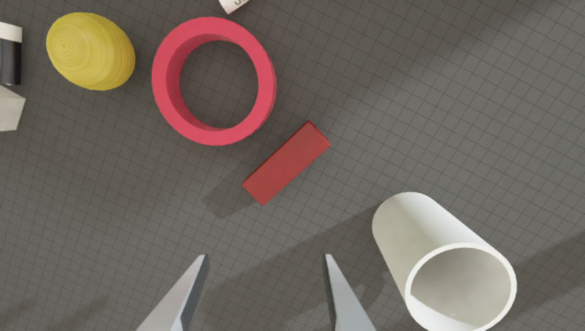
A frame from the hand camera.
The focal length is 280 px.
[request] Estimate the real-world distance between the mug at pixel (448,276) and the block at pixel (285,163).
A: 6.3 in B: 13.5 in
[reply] A
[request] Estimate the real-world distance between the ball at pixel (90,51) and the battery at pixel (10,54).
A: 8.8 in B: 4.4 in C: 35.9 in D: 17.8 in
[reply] B
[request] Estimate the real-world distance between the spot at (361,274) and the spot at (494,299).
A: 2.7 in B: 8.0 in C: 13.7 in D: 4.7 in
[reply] D
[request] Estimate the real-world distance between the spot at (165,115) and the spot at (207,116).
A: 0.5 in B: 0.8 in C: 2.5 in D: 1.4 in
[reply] D
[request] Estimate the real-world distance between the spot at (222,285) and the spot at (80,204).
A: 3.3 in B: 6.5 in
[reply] B
